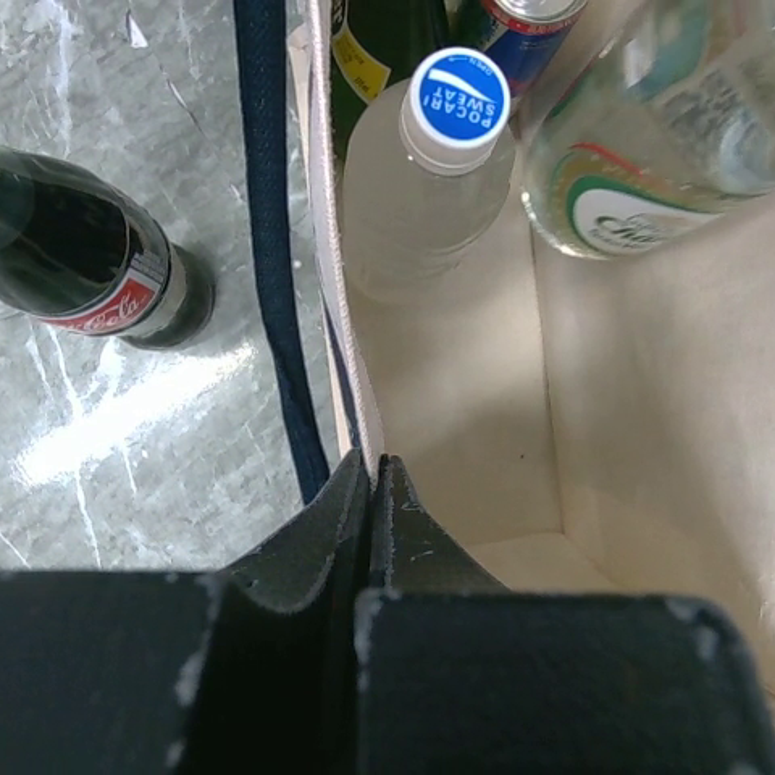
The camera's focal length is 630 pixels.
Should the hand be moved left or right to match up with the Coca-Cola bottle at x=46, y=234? Looks like left.
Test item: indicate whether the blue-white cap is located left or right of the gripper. Right, no doubt.
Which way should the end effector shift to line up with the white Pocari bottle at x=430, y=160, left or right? right
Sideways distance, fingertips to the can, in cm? I'd say 5.2cm to the right.
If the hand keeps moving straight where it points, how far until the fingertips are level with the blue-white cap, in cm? 9.2cm or so.
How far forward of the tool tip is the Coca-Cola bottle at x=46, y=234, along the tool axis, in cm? 7.1cm forward.
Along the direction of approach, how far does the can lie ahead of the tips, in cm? 20.5cm more.
